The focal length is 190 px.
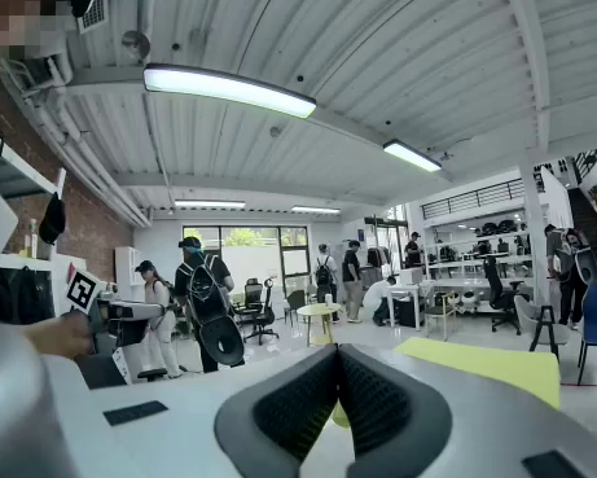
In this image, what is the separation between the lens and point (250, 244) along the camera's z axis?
6.39 m

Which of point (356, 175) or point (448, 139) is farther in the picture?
point (356, 175)

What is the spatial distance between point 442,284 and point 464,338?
160.8 cm

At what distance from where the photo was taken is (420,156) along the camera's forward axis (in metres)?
2.42

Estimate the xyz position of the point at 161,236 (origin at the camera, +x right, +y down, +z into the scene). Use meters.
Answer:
(-4.067, -0.110, 5.458)

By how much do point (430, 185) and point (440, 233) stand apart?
131.1 centimetres

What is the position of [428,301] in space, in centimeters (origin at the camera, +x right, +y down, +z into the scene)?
(275.7, 134.8, 355.6)

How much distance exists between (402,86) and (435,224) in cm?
355.8

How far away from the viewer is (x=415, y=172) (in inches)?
152.30

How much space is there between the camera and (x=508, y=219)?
8.491 feet

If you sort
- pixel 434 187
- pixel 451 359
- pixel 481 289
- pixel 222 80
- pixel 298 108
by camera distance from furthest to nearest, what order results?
pixel 434 187 → pixel 481 289 → pixel 298 108 → pixel 222 80 → pixel 451 359

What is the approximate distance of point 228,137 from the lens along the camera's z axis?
2702 mm

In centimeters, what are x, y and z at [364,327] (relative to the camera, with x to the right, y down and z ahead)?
(144.2, 199.7, 402.8)

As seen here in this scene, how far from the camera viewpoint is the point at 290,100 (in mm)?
1543

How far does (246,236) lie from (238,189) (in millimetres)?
2599

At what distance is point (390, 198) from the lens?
5.49 metres

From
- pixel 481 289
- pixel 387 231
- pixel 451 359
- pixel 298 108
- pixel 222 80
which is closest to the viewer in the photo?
pixel 451 359

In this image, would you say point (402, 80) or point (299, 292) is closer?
point (402, 80)

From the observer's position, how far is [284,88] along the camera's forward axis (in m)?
1.47

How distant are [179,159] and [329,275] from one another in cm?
394.1

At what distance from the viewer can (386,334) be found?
333.6 centimetres

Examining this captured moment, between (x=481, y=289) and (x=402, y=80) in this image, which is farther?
(x=481, y=289)

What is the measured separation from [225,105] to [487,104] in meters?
3.34
